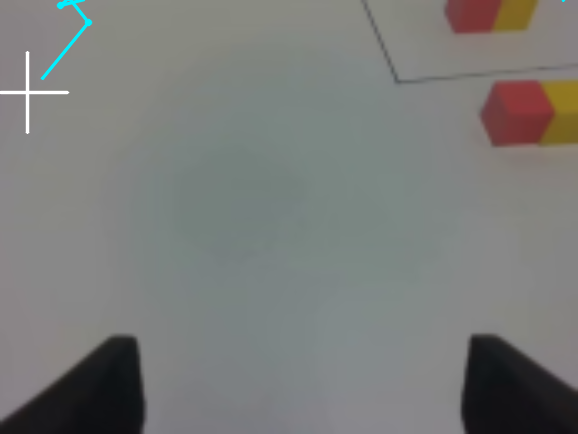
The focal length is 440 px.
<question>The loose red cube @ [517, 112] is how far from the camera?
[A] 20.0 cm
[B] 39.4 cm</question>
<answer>B</answer>
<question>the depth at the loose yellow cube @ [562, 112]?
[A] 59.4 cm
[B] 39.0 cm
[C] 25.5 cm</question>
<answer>B</answer>
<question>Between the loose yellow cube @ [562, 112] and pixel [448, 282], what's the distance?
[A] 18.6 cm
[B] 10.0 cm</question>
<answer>A</answer>
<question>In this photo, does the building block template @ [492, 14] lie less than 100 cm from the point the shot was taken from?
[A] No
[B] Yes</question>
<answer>B</answer>
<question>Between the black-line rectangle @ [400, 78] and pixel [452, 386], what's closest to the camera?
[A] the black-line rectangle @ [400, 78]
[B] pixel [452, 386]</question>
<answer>B</answer>
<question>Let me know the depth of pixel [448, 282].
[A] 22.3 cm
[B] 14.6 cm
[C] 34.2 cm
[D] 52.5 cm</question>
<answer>C</answer>
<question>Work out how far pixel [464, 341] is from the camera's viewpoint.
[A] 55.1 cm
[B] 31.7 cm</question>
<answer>B</answer>
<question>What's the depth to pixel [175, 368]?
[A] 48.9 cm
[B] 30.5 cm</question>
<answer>B</answer>
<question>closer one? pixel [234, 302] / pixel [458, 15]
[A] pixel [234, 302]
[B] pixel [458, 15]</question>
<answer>A</answer>
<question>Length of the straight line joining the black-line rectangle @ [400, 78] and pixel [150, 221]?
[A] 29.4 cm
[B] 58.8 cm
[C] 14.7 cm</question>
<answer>A</answer>
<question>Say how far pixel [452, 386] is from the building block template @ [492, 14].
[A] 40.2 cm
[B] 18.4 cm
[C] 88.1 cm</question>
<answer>A</answer>
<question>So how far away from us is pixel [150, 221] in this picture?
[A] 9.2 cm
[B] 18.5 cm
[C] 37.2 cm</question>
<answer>C</answer>
